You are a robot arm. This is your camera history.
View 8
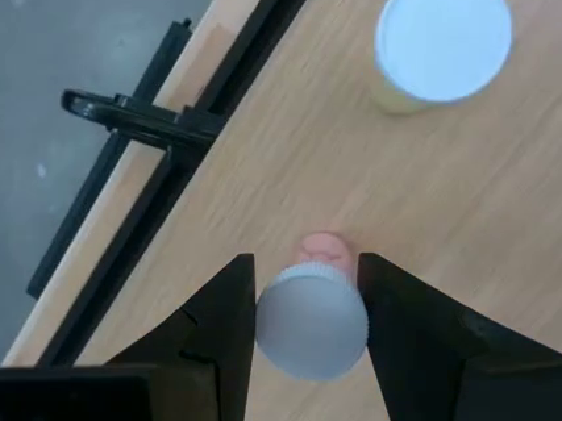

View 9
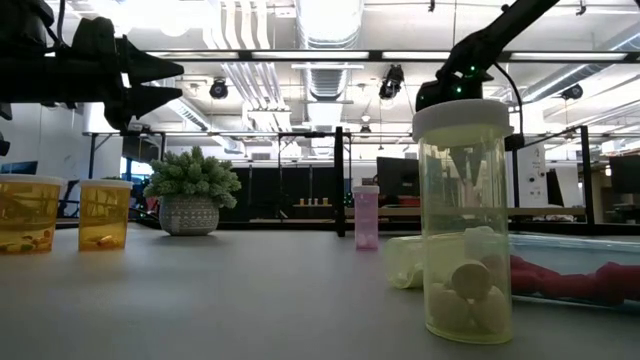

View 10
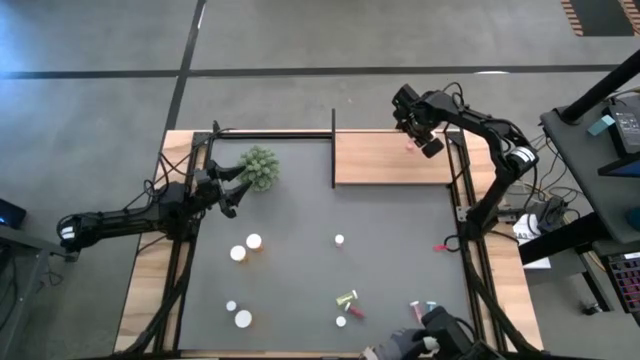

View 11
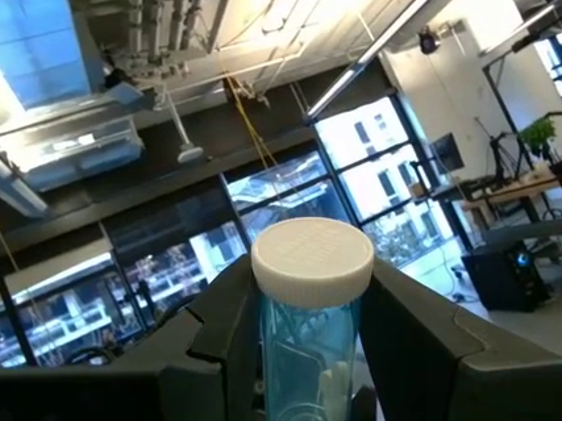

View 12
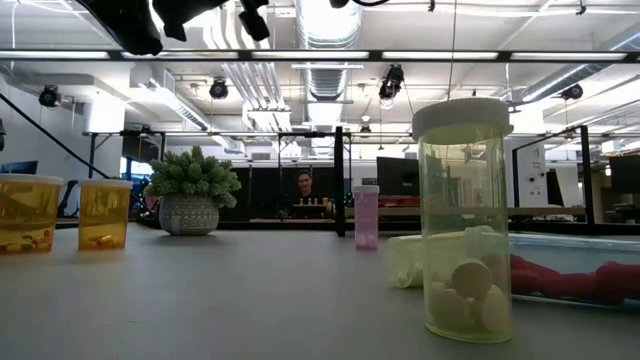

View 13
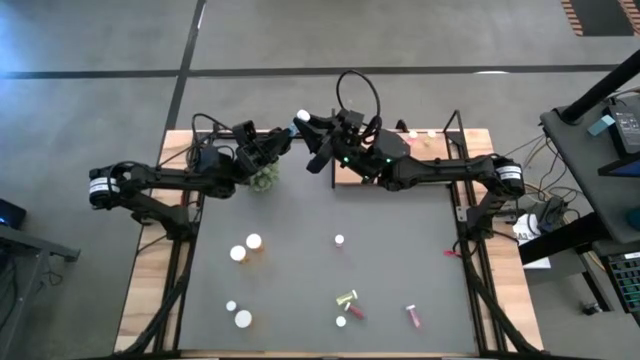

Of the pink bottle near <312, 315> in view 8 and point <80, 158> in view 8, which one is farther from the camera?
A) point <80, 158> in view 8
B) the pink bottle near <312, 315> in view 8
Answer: A) point <80, 158> in view 8
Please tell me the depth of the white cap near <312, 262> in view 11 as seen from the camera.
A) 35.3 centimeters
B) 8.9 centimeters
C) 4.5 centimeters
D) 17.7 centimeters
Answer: B) 8.9 centimeters
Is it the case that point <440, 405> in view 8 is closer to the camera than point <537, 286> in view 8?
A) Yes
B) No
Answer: A) Yes
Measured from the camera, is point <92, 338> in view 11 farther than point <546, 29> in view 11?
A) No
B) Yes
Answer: B) Yes
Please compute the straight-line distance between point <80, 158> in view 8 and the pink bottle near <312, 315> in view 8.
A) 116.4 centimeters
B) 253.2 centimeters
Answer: A) 116.4 centimeters
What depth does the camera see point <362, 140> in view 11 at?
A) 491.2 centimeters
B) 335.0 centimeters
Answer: A) 491.2 centimeters
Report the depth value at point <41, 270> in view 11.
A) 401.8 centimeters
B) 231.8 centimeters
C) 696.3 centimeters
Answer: A) 401.8 centimeters
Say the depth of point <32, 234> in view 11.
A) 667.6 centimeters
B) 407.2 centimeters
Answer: B) 407.2 centimeters
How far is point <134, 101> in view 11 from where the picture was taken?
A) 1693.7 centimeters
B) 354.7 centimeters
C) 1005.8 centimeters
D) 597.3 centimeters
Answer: B) 354.7 centimeters
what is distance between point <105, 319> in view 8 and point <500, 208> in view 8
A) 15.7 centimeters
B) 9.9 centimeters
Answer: A) 15.7 centimeters
